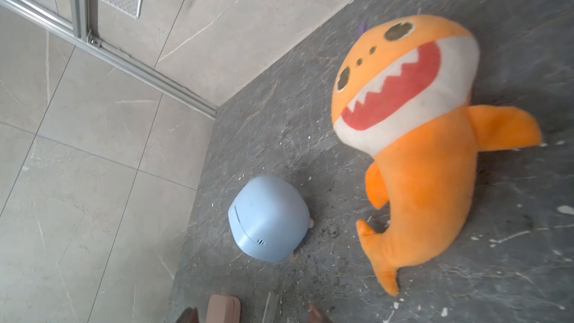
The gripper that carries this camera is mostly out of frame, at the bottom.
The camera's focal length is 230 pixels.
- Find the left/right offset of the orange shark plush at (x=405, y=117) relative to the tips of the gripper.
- right 4.5in
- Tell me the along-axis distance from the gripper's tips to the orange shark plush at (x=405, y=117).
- 4.8in
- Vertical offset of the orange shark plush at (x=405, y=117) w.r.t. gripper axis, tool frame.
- up 2.0in
